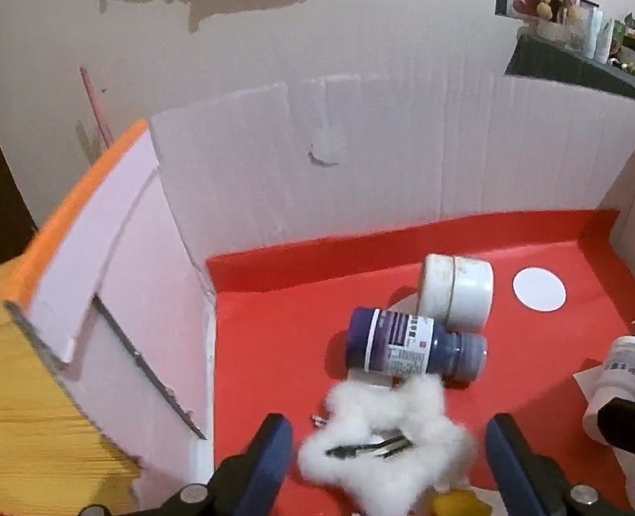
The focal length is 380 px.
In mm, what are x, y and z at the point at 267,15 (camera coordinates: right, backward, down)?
(-173, -920, -696)

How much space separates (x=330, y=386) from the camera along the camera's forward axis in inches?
6.28

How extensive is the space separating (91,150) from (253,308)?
125.7cm

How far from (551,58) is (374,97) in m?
1.035

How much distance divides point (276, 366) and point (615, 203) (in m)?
0.228

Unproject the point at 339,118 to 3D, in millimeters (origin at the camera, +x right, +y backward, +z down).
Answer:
(8, -161, -62)

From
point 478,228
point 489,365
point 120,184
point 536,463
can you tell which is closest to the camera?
point 536,463

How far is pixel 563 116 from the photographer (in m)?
0.158

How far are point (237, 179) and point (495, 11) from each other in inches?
46.37

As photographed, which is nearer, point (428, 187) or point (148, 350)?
point (148, 350)

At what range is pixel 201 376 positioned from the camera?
0.166 m

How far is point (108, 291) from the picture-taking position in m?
0.103

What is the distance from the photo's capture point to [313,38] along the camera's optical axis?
0.974 metres

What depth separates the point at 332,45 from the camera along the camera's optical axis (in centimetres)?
99.0

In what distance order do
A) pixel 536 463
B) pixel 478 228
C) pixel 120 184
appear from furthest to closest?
pixel 478 228 > pixel 120 184 > pixel 536 463

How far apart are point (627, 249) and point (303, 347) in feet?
0.721

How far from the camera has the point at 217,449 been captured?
14.4cm

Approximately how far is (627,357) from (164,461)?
19.4cm

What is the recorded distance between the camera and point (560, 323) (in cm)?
16.8

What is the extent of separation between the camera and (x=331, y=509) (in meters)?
0.118

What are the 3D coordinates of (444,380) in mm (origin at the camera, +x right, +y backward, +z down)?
(50, -139, 49)

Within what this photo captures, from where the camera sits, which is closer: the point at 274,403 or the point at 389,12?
the point at 274,403

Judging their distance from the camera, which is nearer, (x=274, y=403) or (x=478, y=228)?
(x=274, y=403)
